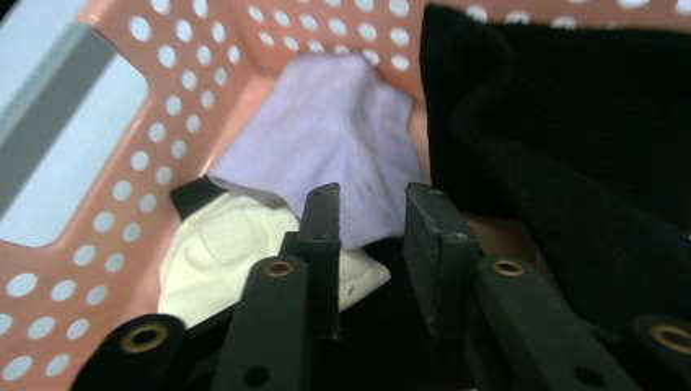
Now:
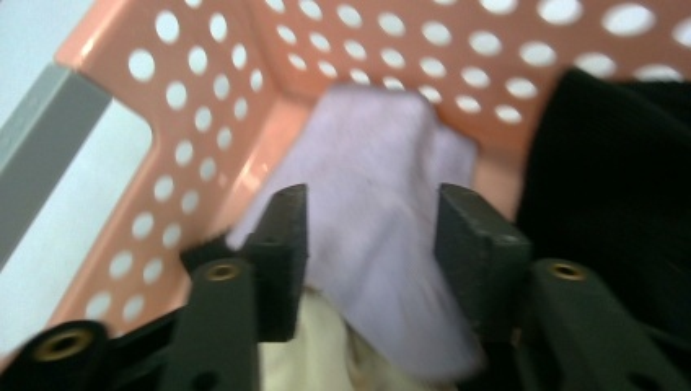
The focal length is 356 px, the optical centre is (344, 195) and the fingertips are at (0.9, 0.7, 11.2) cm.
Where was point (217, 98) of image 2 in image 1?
[200, 64]
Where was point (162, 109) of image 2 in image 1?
[155, 67]
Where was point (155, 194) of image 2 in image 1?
[150, 136]
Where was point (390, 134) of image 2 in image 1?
[337, 84]
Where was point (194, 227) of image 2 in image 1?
[182, 171]
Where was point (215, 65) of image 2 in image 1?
[199, 37]
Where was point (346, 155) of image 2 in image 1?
[303, 103]
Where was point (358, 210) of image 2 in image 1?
[311, 140]
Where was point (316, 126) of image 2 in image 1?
[282, 86]
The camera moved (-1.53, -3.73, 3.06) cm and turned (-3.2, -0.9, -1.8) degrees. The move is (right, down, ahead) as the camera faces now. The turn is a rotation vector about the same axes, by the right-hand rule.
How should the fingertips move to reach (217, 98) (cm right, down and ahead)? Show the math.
Match in image 1: (200, 64)
Lens distortion: small
Without the rotation = (200, 64) rotated by (3.2, 0.9, 1.8) degrees = (208, 37)
Shift in y = 37 − 98 = -61 px
Pixels from centre = 37 − 195 = -158 px
Depth = (focal length × move down − pixels from centre × move ahead) ÷ shift = (356 × (-3.73) − (-158) × 3.06) ÷ (-61) = (-1327.88 − (-483.48)) ÷ (-61) = -844.4 ÷ (-61) = 13.8 cm
Right of the camera = (x − centre x) × depth ÷ focal length = (217 − 344) × 13.8 ÷ 356 = -4.9 cm
Down from the camera = (y − centre y) × depth ÷ focal length = (98 − 195) × 13.8 ÷ 356 = -3.8 cm
Offset = (right, down, depth) − fingertips = (-4.9, -3.8, 13.8) − (0.9, 0.7, 11.2) = (-5.8, -4.5, 2.6) cm
Between the fingers? no
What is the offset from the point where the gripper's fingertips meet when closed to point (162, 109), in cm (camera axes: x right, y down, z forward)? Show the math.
Match in image 1: (155, 67)
Lens distortion: small
Without the rotation = (155, 67) rotated by (3.2, 0.9, 1.8) degrees = (162, 39)
Shift in y = 39 − 109 = -70 px
Pixels from centre = 39 − 195 = -156 px
Depth = (focal length × move down − pixels from centre × move ahead) ÷ shift = (356 × (-3.73) − (-156) × 3.06) ÷ (-70) = (-1327.88 − (-477.36)) ÷ (-70) = -850.52 ÷ (-70) = 12.2 cm
Right of the camera = (x − centre x) × depth ÷ focal length = (162 − 344) × 12.2 ÷ 356 = -6.2 cm
Down from the camera = (y − centre y) × depth ÷ focal length = (109 − 195) × 12.2 ÷ 356 = -2.9 cm
Offset = (right, down, depth) − fingertips = (-6.2, -2.9, 12.2) − (0.9, 0.7, 11.2) = (-7.1, -3.6, 1.0) cm
Between the fingers? no
